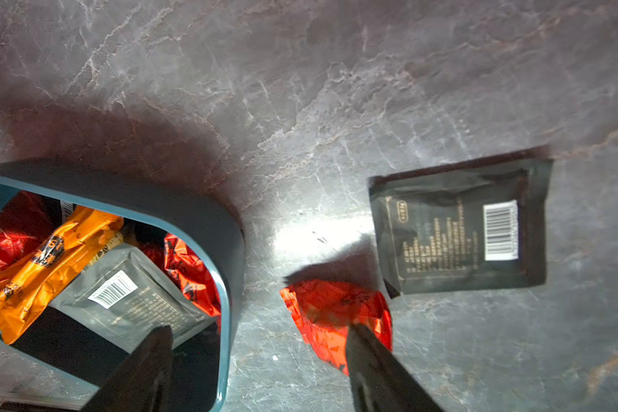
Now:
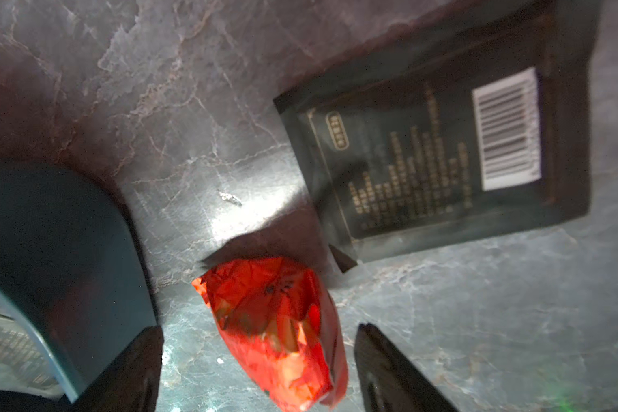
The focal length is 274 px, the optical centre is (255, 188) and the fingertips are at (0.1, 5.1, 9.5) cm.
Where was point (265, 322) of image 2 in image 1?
[349, 319]
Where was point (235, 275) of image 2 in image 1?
[317, 289]
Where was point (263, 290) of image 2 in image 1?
[339, 301]
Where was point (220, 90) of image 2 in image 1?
[333, 175]
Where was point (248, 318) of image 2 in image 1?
[334, 317]
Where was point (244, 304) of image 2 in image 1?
[327, 308]
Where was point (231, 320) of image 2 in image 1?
[320, 317]
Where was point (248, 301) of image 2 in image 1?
[330, 307]
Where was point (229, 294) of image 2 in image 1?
[314, 301]
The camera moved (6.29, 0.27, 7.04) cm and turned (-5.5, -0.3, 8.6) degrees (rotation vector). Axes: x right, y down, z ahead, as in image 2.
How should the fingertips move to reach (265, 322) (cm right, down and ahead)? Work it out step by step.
Same point in image 1: (349, 319)
Lens distortion: small
Without the rotation = (349, 319) rotated by (5.5, 0.3, -8.6) degrees = (363, 274)
Disparity in x = 363 - 265 = 98 px
Pixels from centre = 363 - 255 = 108 px
Depth = (focal length * move right - pixels from centre * move ahead) / disparity = (274 * 6.29 - 108 * 7.04) / 98 = (1723.46 - 760.32) / 98 = 963.14 / 98 = 9.8 cm
Right of the camera ≈ 0.4 cm
Down from the camera ≈ 4.5 cm
From the fingertips = (right, down, depth) - fingertips = (0.4, 4.5, 9.8) - (0.1, 5.1, 9.5) = (0.3, -0.6, 0.3) cm
Is that point where the fingertips would close? maybe
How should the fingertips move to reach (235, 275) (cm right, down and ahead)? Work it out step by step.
Same point in image 1: (317, 289)
Lens distortion: small
Without the rotation = (317, 289) rotated by (5.5, 0.3, -8.6) degrees = (329, 250)
Disparity in x = 329 - 235 = 94 px
Pixels from centre = 329 - 255 = 74 px
Depth = (focal length * move right - pixels from centre * move ahead) / disparity = (274 * 6.29 - 74 * 7.04) / 94 = (1723.46 - 520.96) / 94 = 1202.5 / 94 = 12.8 cm
Right of the camera ≈ -0.9 cm
Down from the camera ≈ 3.8 cm
From the fingertips = (right, down, depth) - fingertips = (-0.9, 3.8, 12.8) - (0.1, 5.1, 9.5) = (-1.0, -1.3, 3.3) cm
Is that point where the fingertips would close? no
